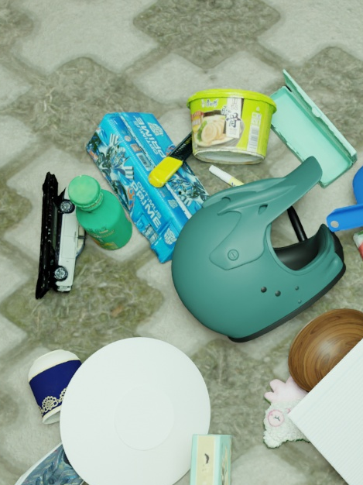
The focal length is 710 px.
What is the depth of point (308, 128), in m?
1.13
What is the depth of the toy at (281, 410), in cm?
108.1
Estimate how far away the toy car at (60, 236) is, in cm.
113.5
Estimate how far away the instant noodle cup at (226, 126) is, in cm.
114.7
